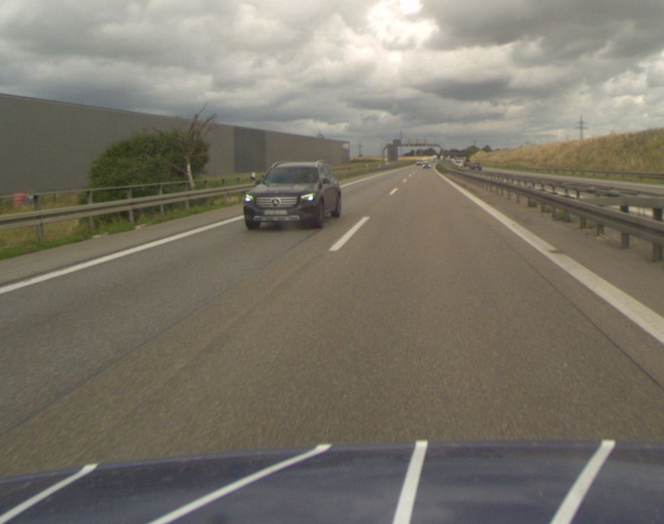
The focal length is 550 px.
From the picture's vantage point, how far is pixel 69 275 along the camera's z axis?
10.1 metres

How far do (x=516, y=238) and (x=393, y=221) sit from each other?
4663 mm

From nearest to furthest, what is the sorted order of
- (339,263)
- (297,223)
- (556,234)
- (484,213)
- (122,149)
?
(339,263)
(556,234)
(297,223)
(484,213)
(122,149)

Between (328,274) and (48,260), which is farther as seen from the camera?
(48,260)

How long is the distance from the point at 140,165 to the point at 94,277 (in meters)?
19.0

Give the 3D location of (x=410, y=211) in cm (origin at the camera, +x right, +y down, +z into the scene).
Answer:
(273, -166, 1821)

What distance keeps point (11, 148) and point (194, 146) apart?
69.6 m

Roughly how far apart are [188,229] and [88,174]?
14338mm

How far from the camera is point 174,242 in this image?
13887mm

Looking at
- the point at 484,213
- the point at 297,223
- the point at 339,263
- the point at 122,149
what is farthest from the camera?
the point at 122,149

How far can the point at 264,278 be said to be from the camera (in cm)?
871

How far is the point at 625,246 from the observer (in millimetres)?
9820

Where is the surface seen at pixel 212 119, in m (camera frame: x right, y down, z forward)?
(-5.59, -6.97, 27.48)

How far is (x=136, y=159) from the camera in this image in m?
27.1

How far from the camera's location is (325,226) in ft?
49.6

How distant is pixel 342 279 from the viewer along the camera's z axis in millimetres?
8269

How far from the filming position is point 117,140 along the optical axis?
1090 inches

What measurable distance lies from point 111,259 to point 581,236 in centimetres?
945

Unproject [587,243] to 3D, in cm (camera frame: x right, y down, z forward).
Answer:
(510, -31, 1036)

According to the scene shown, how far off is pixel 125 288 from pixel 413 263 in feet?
14.1

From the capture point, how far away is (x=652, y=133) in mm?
63067

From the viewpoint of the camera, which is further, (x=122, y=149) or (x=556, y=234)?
(x=122, y=149)
